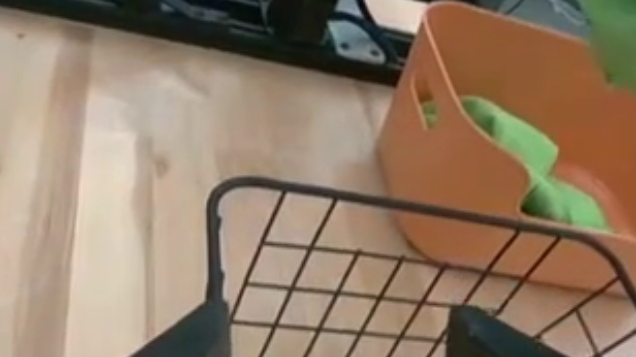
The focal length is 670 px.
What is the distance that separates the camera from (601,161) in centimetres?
61.4

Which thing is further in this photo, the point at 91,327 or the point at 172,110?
the point at 172,110

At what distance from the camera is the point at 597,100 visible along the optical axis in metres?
0.58

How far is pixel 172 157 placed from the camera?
458mm

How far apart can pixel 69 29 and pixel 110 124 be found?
10.9 cm

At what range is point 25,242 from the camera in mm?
367

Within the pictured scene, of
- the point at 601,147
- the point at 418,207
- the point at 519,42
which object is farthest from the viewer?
the point at 601,147

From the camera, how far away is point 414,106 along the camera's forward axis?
48.0 centimetres

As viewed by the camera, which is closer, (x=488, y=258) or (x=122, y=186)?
(x=122, y=186)

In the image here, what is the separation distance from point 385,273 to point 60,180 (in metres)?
0.22

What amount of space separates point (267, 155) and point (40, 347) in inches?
8.76

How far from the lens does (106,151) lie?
0.44 metres

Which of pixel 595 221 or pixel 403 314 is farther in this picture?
pixel 595 221

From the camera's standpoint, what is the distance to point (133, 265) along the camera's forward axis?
1.258ft

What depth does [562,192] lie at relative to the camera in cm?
49.3

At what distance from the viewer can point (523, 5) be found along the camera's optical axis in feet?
10.38

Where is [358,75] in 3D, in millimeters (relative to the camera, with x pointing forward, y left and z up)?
(611, -35, 92)

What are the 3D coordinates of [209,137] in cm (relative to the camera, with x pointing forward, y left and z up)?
(48.8, 8.0, 3.0)

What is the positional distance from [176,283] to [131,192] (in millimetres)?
73

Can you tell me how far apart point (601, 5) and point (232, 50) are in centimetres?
29.7

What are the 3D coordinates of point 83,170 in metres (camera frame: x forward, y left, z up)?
(0.420, 0.149, 0.005)

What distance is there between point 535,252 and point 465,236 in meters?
0.05

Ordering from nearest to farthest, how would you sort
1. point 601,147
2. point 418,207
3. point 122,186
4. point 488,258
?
1. point 418,207
2. point 122,186
3. point 488,258
4. point 601,147
